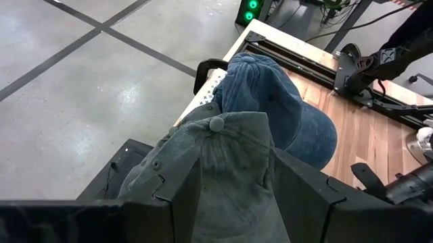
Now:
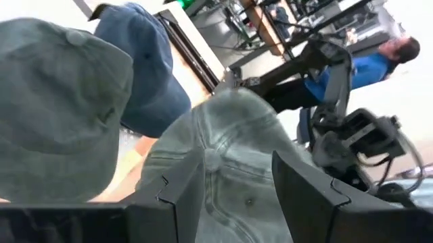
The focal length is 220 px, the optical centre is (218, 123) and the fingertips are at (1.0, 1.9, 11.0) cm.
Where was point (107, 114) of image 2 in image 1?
[264, 177]
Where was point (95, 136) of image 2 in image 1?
[264, 204]
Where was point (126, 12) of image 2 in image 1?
[241, 70]
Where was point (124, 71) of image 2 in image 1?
[264, 130]
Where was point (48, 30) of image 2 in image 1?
[195, 130]
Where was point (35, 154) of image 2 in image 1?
[223, 239]
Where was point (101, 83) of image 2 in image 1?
[249, 151]
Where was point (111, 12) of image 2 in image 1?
[230, 79]
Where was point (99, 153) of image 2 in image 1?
[273, 217]
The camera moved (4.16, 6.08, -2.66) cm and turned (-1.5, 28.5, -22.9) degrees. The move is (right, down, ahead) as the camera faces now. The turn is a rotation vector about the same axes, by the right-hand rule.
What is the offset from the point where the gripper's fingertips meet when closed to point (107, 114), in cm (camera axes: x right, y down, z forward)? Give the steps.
In image 1: (264, 177)
Lens distortion: small
Without the rotation = (264, 177) rotated by (1.5, -28.5, 22.9) degrees = (130, 165)
Shift in y = 165 - 114 = 51 px
Pixels from centre = 165 - 123 = 42 px
Depth = (focal length · move down - pixels from centre · move ahead) / shift = (220 · 6.08 - 42 · (-2.66)) / 51 = (1337.6 - (-111.72)) / 51 = 1449.32 / 51 = 28.4 cm
Right of the camera = (x - centre x) · depth / focal length = (107 - 218) · 28.4 / 220 = -14.3 cm
Down from the camera = (y - centre y) · depth / focal length = (114 - 123) · 28.4 / 220 = -1.2 cm
From the fingertips = (right, down, depth) - fingertips = (-14.3, -1.2, 28.4) - (1.0, 1.9, 11.0) = (-15.3, -3.1, 17.4) cm
Is that point where the fingertips would close? no
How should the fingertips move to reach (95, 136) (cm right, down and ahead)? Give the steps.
In image 1: (264, 204)
Lens distortion: small
Without the rotation = (264, 204) rotated by (1.5, -28.5, 22.9) degrees = (118, 191)
Shift in y = 191 - 136 = 55 px
Pixels from centre = 191 - 123 = 68 px
Depth = (focal length · move down - pixels from centre · move ahead) / shift = (220 · 6.08 - 68 · (-2.66)) / 55 = (1337.6 - (-180.88)) / 55 = 1518.48 / 55 = 27.6 cm
Right of the camera = (x - centre x) · depth / focal length = (95 - 218) · 27.6 / 220 = -15.4 cm
Down from the camera = (y - centre y) · depth / focal length = (136 - 123) · 27.6 / 220 = 1.6 cm
From the fingertips = (right, down, depth) - fingertips = (-15.4, 1.6, 27.6) - (1.0, 1.9, 11.0) = (-16.4, -0.3, 16.6) cm
Is that point where the fingertips would close? no
